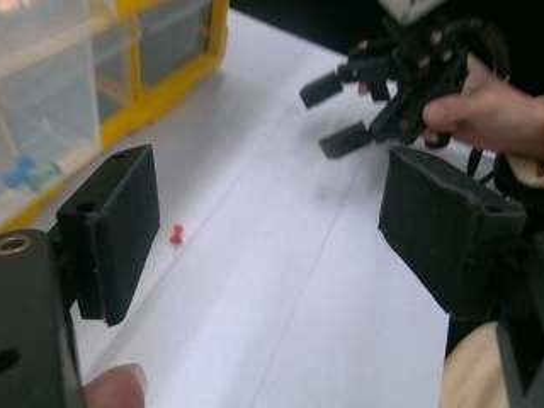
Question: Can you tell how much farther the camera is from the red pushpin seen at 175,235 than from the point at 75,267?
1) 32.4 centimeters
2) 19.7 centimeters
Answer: 2

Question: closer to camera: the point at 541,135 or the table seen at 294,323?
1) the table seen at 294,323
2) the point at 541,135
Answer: 1

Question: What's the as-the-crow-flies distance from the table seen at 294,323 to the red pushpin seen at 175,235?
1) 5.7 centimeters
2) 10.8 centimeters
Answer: 2

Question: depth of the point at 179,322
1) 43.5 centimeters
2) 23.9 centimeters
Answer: 2

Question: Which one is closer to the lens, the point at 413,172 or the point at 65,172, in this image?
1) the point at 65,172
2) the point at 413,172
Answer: 2

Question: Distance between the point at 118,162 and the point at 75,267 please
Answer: 3.1 centimeters

